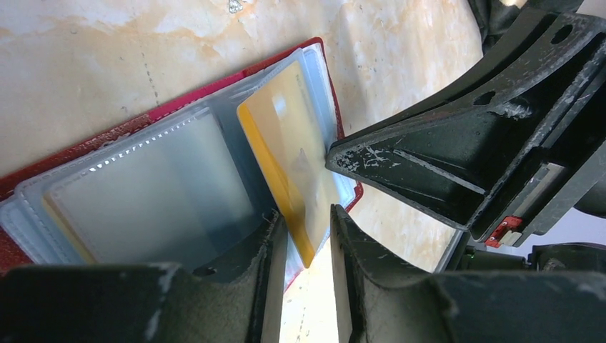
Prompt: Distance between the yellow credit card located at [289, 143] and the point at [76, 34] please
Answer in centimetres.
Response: approx. 8.4 cm

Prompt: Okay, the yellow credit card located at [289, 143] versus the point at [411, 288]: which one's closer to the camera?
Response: the point at [411, 288]

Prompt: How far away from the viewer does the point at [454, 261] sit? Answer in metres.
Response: approx. 0.350 m

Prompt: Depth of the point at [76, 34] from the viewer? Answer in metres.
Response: approx. 0.093 m

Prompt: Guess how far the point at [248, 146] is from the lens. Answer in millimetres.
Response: approx. 141 mm

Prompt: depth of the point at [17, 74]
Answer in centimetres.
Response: approx. 8.3 cm

